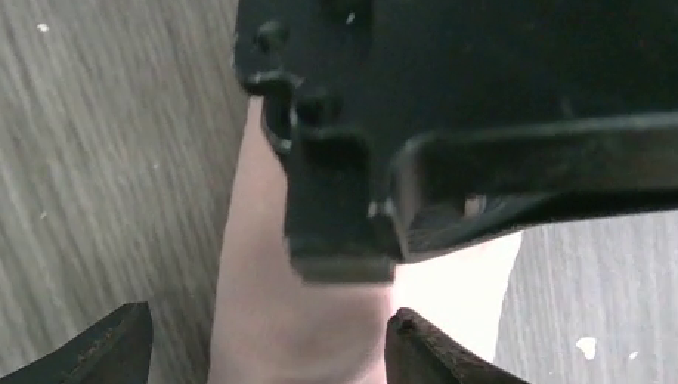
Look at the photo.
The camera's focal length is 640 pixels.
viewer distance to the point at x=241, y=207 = 15 cm
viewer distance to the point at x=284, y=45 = 6 cm
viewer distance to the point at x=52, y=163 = 14 cm
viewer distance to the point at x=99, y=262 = 14 cm
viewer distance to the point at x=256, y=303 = 15 cm
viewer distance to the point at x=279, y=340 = 15 cm
